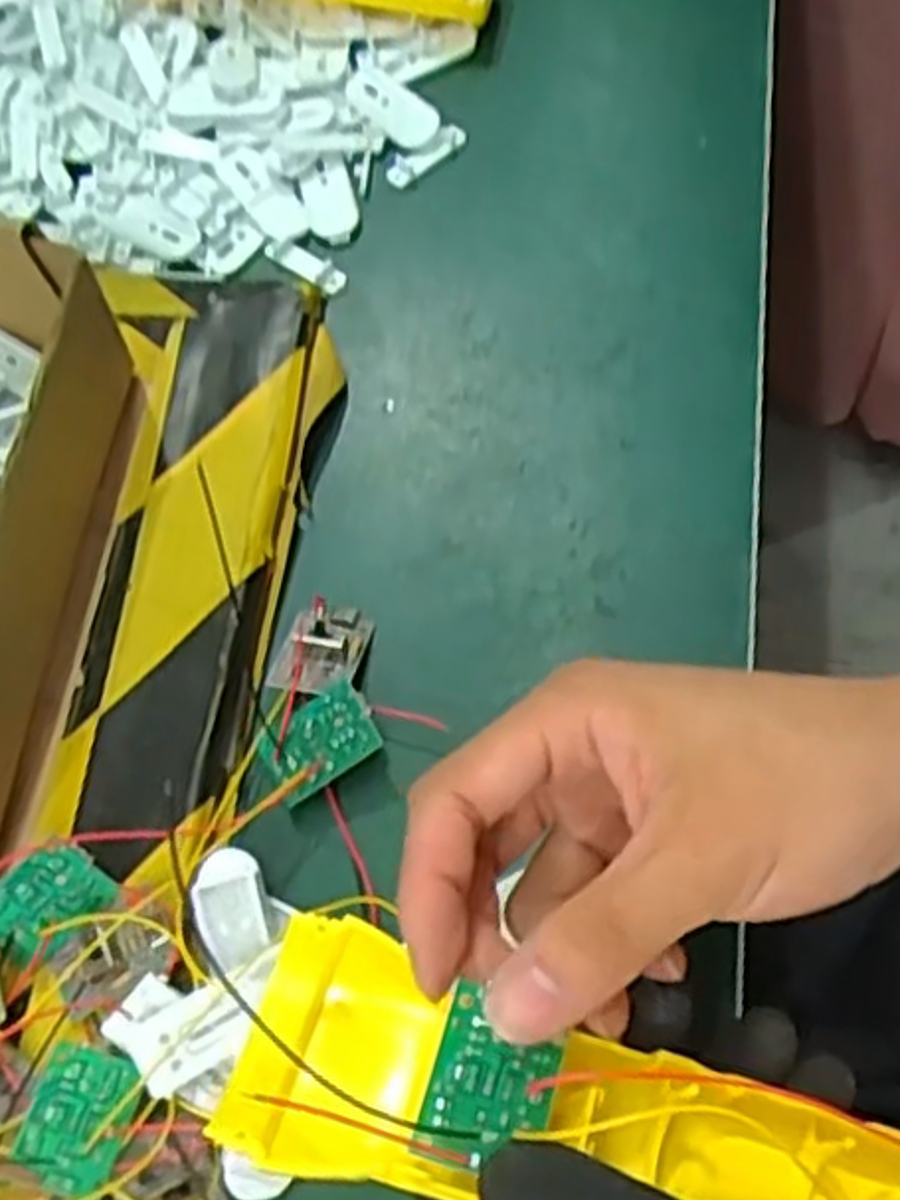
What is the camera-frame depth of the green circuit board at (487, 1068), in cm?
23.7
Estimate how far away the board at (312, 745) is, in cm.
36.2
